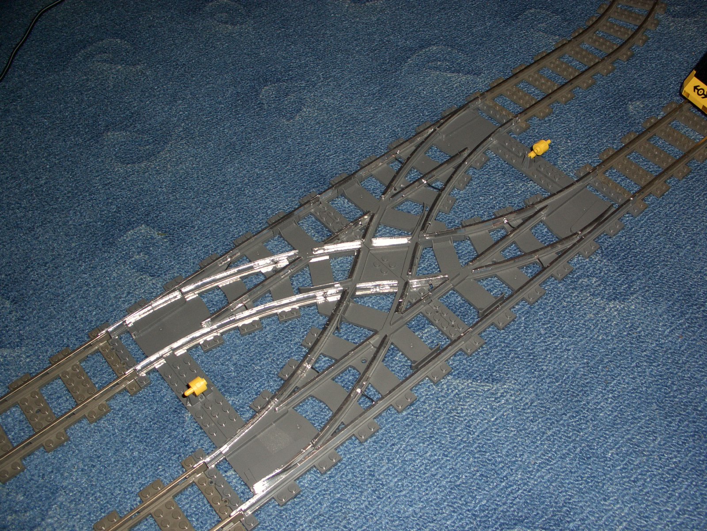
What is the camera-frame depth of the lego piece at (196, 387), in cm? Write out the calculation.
Opposite edges: (183, 395), (205, 380)
Real size parallel to the image plane ≈ 1.8 cm
Size in pixels = √((205 - 183)² + (395 - 380)²) = 27 px
Focal length ≈ 670 px
Distance from the camera = focal length · real size / size in pixels = 670 · 1.8 / 27 = 44.7 cm
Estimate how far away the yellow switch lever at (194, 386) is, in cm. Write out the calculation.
Opposite edges: (184, 396), (205, 380)
Real size parallel to the image plane ≈ 1.8 cm
Size in pixels = √((205 - 184)² + (396 - 380)²) = 26 px
Distance from the camera = focal length · real size / size in pixels = 670 · 1.8 / 26 = 46.4 cm
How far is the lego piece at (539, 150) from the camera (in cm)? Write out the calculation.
Opposite edges: (527, 156), (550, 140)
Real size parallel to the image plane ≈ 2.3 cm
Size in pixels = √((550 - 527)² + (156 - 140)²) = 28 px
Distance from the camera = focal length · real size / size in pixels = 670 · 2.3 / 28 = 55.0 cm
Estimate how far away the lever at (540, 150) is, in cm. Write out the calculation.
Opposite edges: (527, 156), (550, 140)
Real size parallel to the image plane ≈ 2.4 cm
Size in pixels = √((550 - 527)² + (156 - 140)²) = 28 px
Distance from the camera = focal length · real size / size in pixels = 670 · 2.4 / 28 = 57.4 cm
